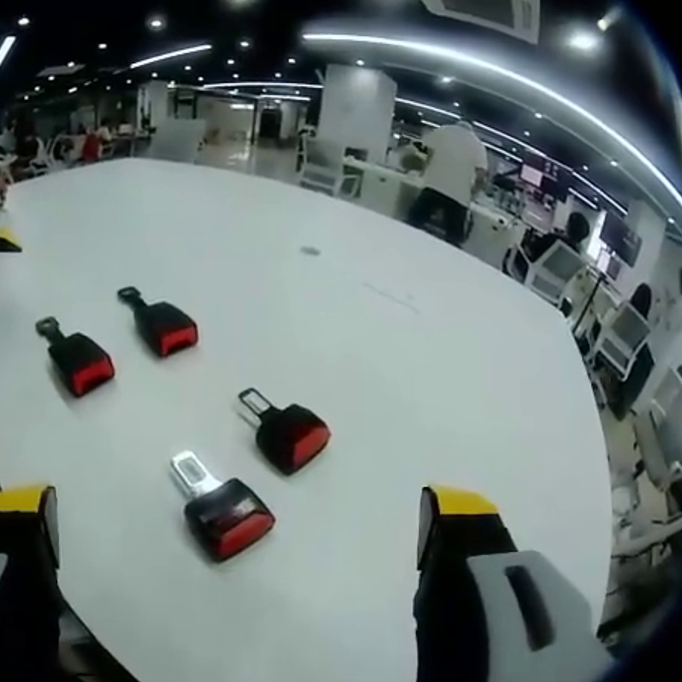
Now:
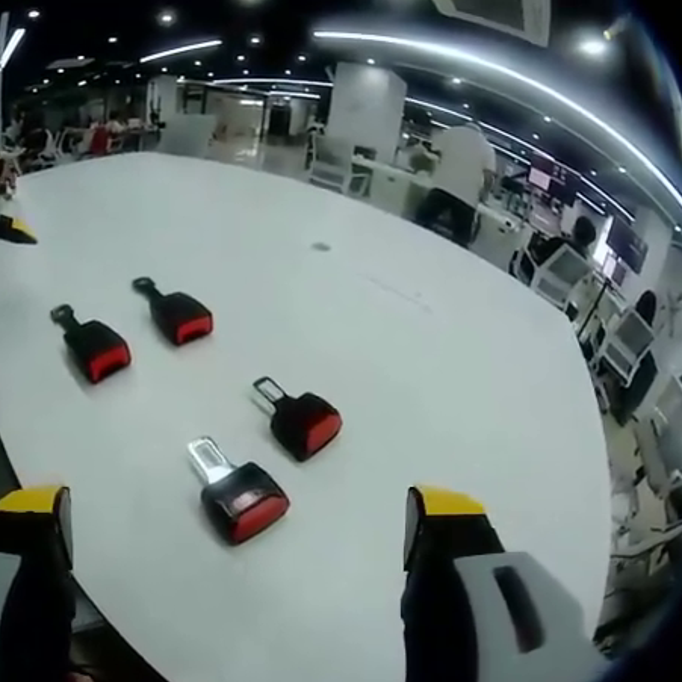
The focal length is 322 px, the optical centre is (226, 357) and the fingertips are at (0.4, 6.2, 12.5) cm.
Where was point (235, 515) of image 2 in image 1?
[219, 532]
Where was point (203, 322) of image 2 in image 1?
[188, 333]
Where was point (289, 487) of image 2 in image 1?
[274, 503]
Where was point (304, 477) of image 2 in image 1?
[291, 491]
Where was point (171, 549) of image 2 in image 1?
[156, 566]
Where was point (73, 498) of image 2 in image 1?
[58, 499]
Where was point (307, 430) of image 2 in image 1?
[293, 443]
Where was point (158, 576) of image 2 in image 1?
[143, 593]
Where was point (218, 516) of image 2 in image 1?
[202, 533]
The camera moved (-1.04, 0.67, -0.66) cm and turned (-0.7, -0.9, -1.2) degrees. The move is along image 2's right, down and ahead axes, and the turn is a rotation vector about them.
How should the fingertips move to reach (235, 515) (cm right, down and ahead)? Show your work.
In image 1: (219, 532)
Lens distortion: too large to triangulate
Estimated depth ≈ 20.2 cm
Right of the camera ≈ 0.6 cm
Down from the camera ≈ 10.9 cm
From the fingertips = (right, down, depth) - fingertips = (0.6, 10.9, 20.2) - (0.4, 6.2, 12.5) = (0.2, 4.7, 7.7) cm
Would the fingertips close on that exact spot? no
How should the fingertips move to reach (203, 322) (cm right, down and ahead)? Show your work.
In image 1: (188, 333)
Lens distortion: small
Without the rotation = (188, 333) rotated by (0.7, 0.9, 1.2) degrees = (194, 328)
Disparity in x = 194 - 203 = -9 px, too small to triangulate
Estimated depth ≈ 36.6 cm
Right of the camera = (x - centre x) * depth / focal length = (203 - 226) * 36.6 / 322 = -2.6 cm
Down from the camera = (y - centre y) * depth / focal length = (322 - 357) * 36.6 / 322 = -4.0 cm
From the fingertips = (right, down, depth) - fingertips = (-2.6, -4.0, 36.6) - (0.4, 6.2, 12.5) = (-3.0, -10.2, 24.1) cm
Would the fingertips close on that exact spot? no
